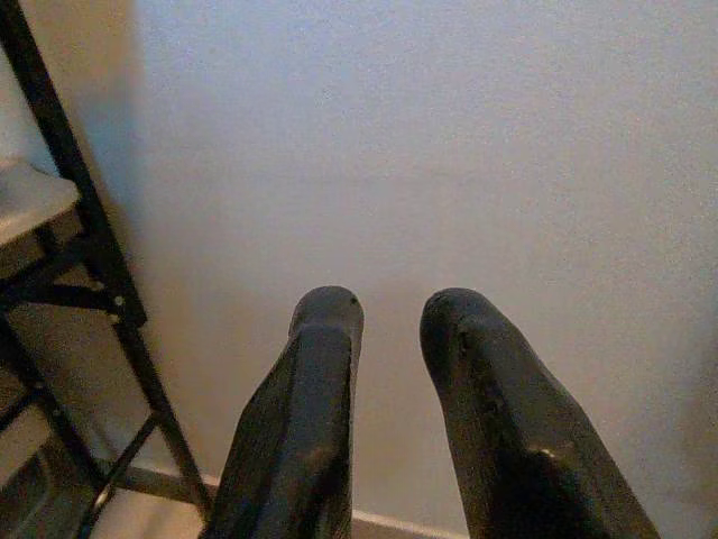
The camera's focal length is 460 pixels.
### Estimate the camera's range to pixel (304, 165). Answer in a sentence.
It's 0.441 m away.

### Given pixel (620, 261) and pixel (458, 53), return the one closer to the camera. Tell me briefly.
Closer: pixel (458, 53)

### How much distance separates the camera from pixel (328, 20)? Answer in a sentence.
That's 0.368 m.

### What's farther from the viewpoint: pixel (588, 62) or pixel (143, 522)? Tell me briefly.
Looks like pixel (143, 522).

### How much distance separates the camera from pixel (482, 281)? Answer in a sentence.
I'd say 0.459 m.

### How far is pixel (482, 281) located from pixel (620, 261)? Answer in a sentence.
It comes to 0.123 m.

